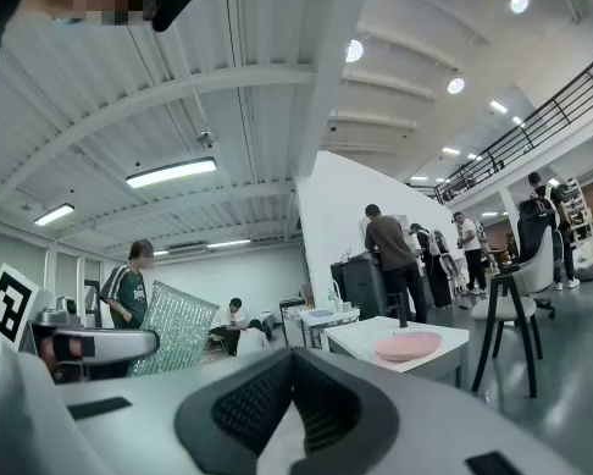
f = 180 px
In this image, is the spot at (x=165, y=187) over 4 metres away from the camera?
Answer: No
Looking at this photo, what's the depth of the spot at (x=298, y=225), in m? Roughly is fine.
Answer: About 4.6 metres
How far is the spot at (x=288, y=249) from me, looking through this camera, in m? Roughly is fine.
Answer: About 4.9 metres
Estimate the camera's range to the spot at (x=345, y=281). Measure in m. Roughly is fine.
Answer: About 2.3 metres
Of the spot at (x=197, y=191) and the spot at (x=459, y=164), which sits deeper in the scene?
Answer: The spot at (x=459, y=164)
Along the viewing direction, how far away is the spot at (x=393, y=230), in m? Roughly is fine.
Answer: About 1.9 metres
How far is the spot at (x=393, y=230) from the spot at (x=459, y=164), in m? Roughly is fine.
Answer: About 5.9 metres
